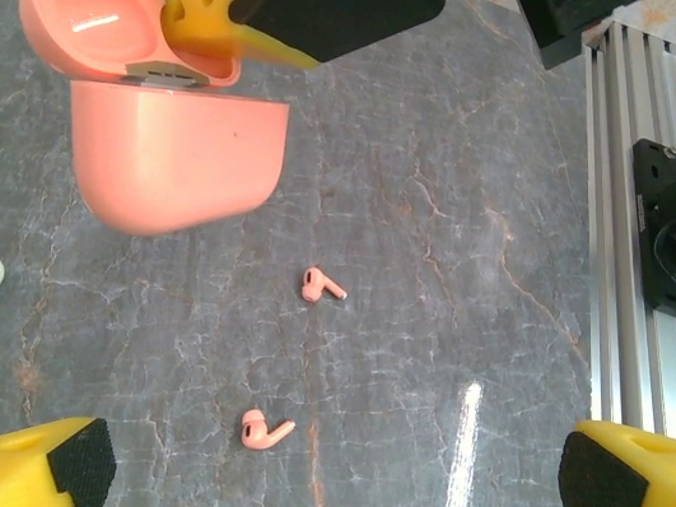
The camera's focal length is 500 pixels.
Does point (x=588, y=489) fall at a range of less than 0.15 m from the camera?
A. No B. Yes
B.
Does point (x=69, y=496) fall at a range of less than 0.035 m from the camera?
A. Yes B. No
B.
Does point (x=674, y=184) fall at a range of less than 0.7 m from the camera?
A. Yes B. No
A.
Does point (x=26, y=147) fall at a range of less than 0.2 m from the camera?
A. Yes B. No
B.
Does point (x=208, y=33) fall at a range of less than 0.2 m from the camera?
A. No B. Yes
B.
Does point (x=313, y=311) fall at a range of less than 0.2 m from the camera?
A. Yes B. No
B.
